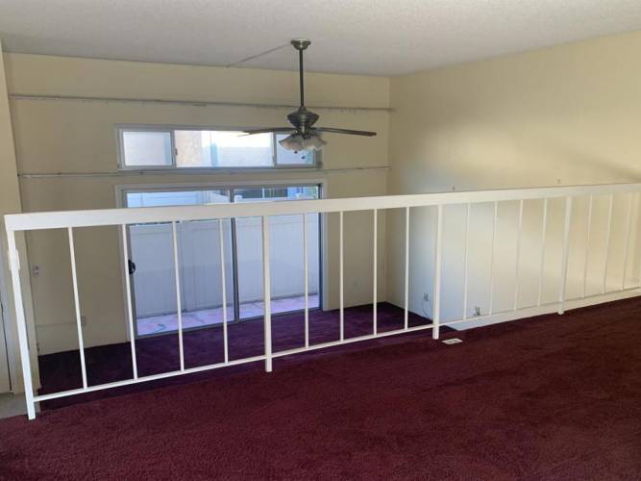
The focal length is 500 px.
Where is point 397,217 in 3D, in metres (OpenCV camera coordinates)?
(1.17, -0.34, 7.52)

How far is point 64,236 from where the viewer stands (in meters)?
5.85

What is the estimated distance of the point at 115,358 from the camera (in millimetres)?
5942

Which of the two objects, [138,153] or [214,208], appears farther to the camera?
[138,153]

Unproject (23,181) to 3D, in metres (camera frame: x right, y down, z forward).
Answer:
(-3.30, -0.66, 5.65)

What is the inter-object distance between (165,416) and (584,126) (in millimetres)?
4389

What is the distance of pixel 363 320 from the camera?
285 inches

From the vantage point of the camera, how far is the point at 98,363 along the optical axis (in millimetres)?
5815

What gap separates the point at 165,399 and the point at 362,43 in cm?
380

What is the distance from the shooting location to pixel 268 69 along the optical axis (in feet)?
21.7

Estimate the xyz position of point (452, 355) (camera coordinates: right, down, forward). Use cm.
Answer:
(73, 64, 273)

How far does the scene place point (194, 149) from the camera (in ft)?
21.3

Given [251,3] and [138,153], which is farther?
[138,153]

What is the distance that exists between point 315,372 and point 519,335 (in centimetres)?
133

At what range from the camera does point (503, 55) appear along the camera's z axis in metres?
5.33

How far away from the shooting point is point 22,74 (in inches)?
216

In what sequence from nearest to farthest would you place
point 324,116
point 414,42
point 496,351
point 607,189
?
1. point 496,351
2. point 607,189
3. point 414,42
4. point 324,116

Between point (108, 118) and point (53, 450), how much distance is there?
483 cm

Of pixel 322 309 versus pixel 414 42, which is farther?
pixel 322 309

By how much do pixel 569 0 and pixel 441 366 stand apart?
2555mm

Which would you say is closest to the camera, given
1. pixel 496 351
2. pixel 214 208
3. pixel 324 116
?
pixel 214 208

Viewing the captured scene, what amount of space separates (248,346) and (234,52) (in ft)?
11.4

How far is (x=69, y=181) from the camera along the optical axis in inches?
230
